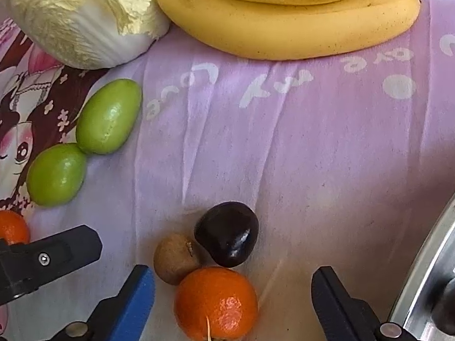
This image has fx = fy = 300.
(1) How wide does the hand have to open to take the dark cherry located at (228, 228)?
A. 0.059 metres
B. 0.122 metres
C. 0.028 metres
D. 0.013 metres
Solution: C
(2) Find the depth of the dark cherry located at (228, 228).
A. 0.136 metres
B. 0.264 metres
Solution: A
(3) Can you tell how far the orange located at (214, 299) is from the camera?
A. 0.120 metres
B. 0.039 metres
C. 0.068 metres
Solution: A
